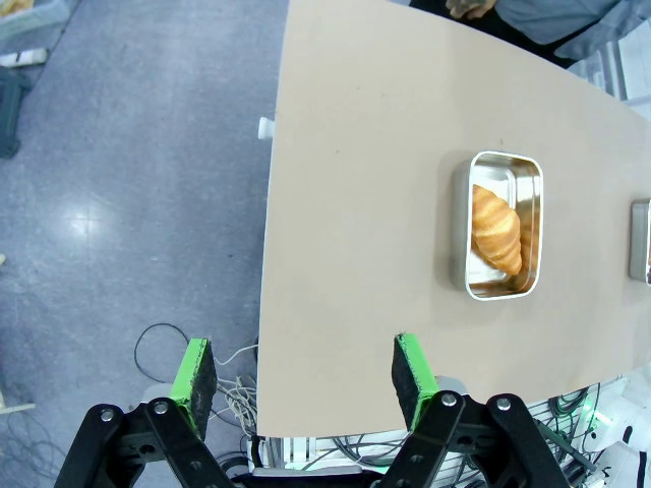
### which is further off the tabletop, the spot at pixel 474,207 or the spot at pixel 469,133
The spot at pixel 474,207 is higher.

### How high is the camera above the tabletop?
The camera is at 16.7in.

